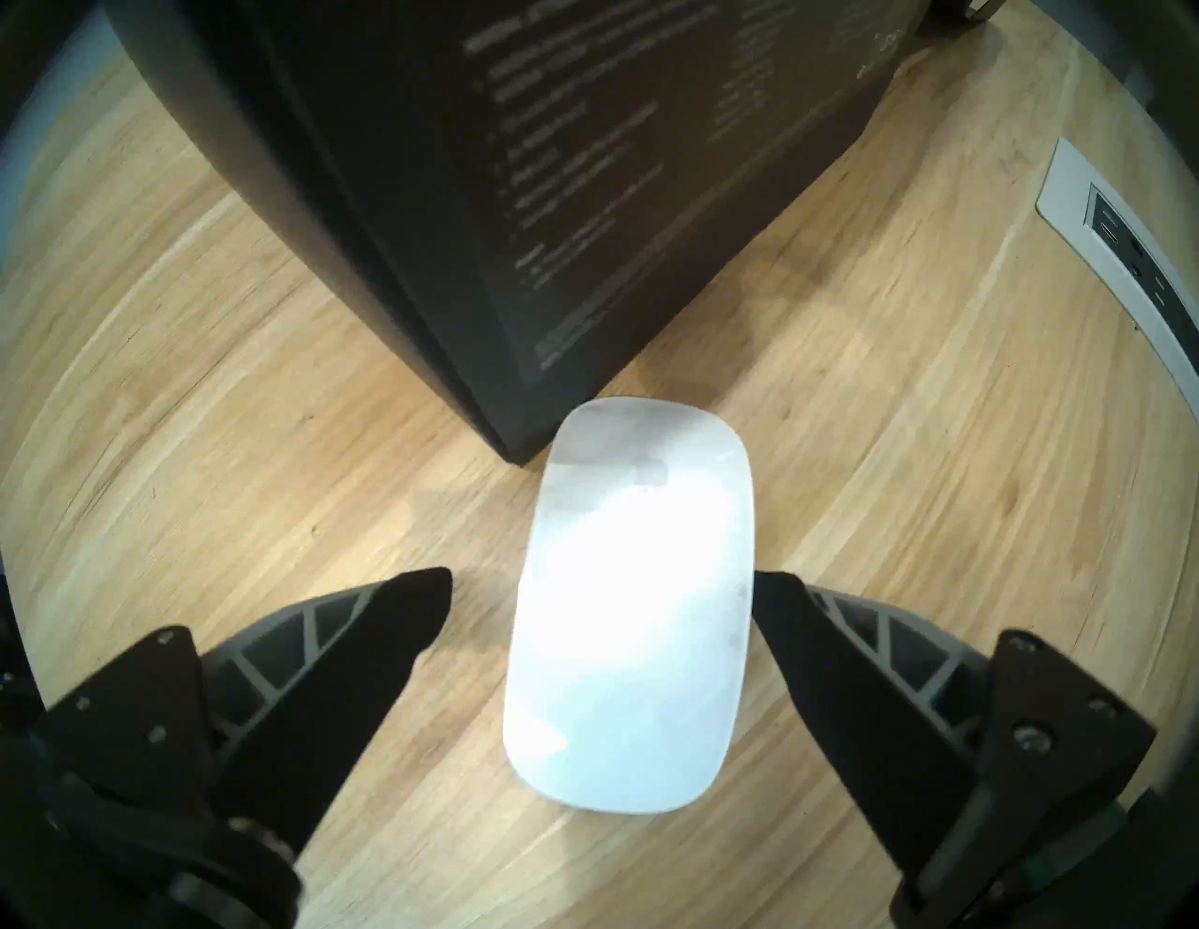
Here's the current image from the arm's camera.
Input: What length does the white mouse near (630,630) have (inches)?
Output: 4.3
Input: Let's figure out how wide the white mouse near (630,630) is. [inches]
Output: 2.2
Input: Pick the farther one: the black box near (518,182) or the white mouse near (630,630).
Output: white mouse
